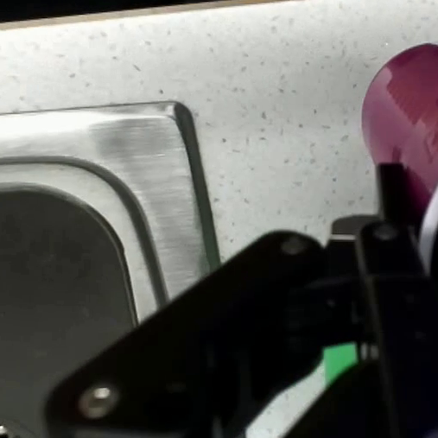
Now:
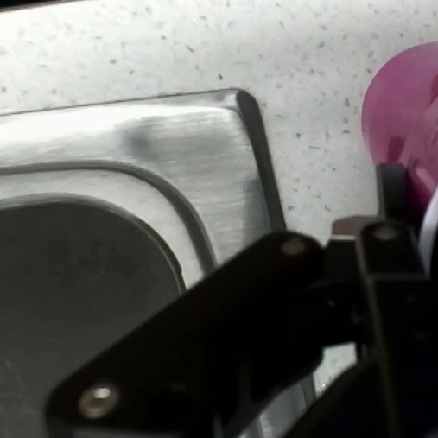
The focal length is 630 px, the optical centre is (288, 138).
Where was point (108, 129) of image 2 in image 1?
[67, 130]
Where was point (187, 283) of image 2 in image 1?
[129, 260]
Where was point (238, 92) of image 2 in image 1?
[175, 103]
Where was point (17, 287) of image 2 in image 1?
out of view
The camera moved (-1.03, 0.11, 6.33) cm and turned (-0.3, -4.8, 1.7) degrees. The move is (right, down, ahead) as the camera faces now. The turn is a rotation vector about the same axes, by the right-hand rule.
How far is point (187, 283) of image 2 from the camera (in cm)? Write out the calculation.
In image 1: (129, 260)
Lens distortion: small
With the camera's turn undone = (129, 260) rotated by (0.3, 4.8, -1.7) degrees = (188, 258)
Shift in y = 258 - 283 = -25 px
Pixels from centre = 258 - 138 = 120 px
Depth = (focal length * move down - pixels from centre * move ahead) / shift = (630 * 0.11 - 120 * 6.33) / (-25) = (69.3 - 759.6) / (-25) = -690.3 / (-25) = 27.6 cm
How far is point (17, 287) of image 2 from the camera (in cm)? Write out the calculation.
In image 1: out of view, so can't triangulate
Depth by eye ≈ 41.9 cm
